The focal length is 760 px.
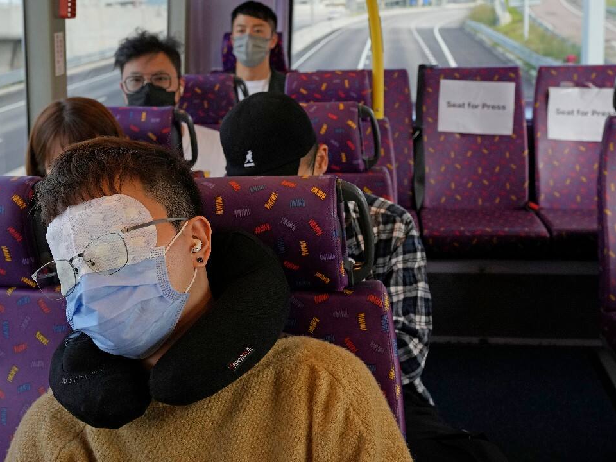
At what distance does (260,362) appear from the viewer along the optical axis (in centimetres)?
135

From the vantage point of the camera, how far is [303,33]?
6865mm

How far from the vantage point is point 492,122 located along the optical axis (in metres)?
4.72

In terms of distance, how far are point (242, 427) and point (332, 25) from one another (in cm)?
607

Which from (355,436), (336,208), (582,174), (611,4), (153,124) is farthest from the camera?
(611,4)

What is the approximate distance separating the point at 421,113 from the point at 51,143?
2.96 m

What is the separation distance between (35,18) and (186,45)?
3128 mm

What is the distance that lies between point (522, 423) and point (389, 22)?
4.33 meters

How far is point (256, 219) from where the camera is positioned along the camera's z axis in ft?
5.17

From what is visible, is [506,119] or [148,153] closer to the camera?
[148,153]

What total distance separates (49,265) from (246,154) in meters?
0.87

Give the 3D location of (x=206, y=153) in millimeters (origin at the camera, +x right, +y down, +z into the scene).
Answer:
(-531, -409, 3952)

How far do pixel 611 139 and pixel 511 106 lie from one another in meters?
1.61

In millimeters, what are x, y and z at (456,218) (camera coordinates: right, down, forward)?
(867, -73, 4466)

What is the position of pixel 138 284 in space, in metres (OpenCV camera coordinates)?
(-0.30, 0.09, 1.31)

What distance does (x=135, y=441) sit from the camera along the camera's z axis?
1361 millimetres

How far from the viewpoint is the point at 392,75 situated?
500 centimetres

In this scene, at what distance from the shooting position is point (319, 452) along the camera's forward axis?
49.6 inches

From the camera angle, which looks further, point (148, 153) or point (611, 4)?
point (611, 4)

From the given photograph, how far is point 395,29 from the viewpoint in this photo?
6734mm

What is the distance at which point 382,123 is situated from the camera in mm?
3995

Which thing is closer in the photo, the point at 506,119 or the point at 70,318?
the point at 70,318

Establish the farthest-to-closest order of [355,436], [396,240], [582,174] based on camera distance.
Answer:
[582,174] → [396,240] → [355,436]
